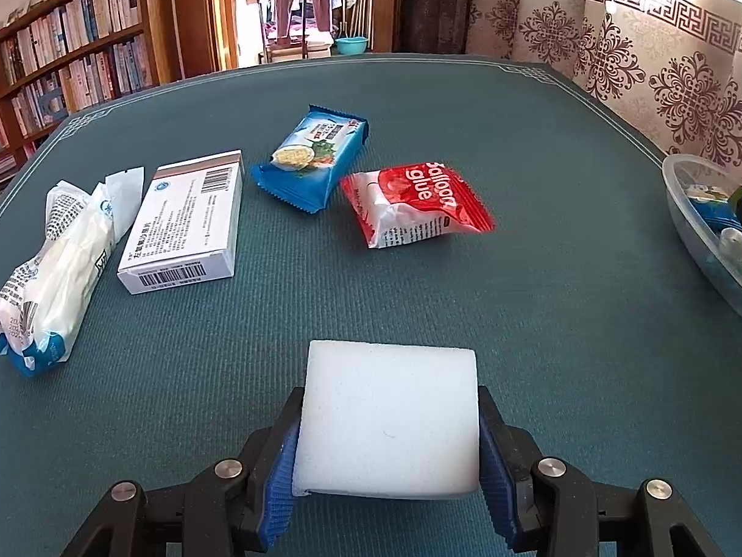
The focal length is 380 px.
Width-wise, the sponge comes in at 49 mm.
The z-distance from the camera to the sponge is 98 mm.
